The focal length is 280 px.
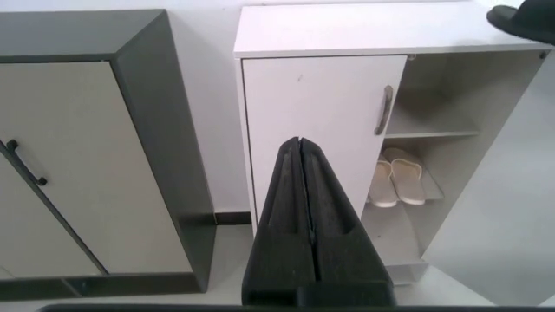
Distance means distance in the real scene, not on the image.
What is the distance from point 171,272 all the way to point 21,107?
48.1cm

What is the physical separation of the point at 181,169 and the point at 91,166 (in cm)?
18.0

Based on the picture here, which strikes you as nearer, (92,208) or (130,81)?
(130,81)

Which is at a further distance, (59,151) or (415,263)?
(415,263)

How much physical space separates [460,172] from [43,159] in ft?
2.520

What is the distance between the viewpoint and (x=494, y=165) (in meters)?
0.509

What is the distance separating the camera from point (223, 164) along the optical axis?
801mm

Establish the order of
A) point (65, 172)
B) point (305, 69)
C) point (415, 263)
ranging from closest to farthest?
point (305, 69), point (65, 172), point (415, 263)

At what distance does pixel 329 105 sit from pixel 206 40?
1.045 feet

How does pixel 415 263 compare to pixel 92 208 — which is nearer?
pixel 92 208

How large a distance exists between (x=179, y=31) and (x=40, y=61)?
0.268 metres

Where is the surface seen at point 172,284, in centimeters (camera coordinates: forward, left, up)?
(76.1, 27.9, -33.4)

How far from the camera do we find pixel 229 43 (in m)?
0.588

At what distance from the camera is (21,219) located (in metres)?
0.551

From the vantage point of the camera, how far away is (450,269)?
0.684 metres

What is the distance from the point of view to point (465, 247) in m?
0.632

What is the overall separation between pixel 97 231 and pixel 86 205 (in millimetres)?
83

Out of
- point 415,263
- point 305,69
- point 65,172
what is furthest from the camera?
point 415,263

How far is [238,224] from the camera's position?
97.1cm

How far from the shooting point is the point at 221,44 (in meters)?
0.586

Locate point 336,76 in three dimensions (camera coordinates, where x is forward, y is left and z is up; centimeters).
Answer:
(39.1, -8.4, 11.5)

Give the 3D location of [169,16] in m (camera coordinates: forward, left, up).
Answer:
(0.550, 0.207, 0.281)

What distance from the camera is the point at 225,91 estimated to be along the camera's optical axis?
2.147 ft
